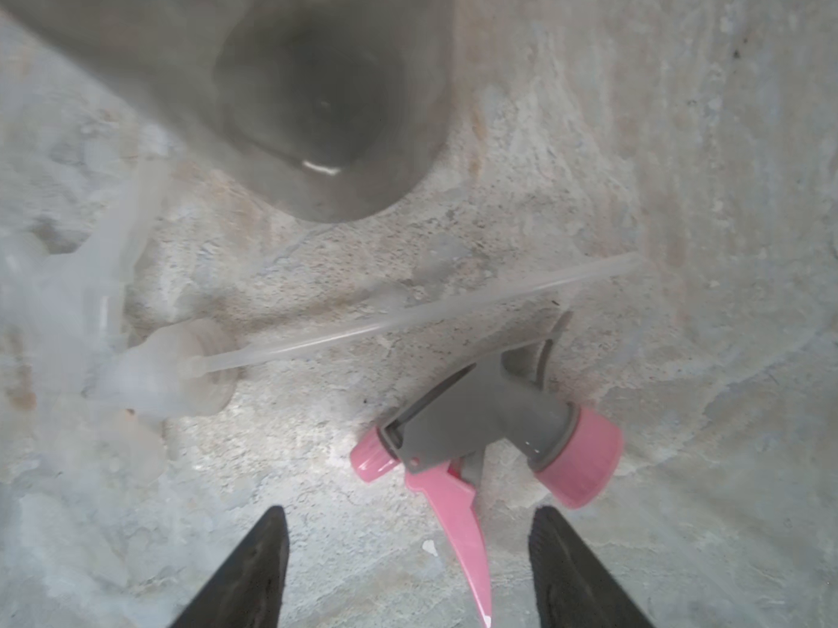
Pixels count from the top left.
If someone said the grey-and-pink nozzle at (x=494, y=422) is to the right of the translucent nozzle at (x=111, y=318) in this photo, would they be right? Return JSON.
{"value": "yes"}
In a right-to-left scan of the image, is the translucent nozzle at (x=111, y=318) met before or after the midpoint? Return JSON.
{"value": "after"}
